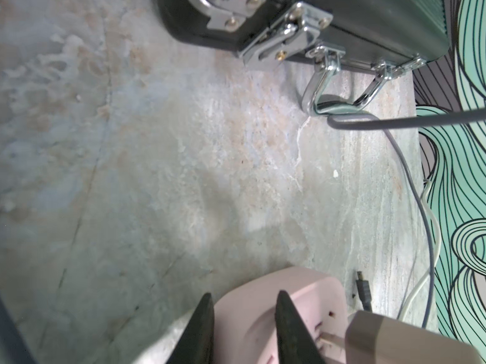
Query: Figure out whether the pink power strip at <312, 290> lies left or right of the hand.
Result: Right
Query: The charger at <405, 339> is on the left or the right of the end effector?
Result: Right
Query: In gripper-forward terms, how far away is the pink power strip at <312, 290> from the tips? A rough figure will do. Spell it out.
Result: Sixteen millimetres
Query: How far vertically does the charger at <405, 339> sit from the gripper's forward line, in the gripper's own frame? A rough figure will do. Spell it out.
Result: Down by nine millimetres
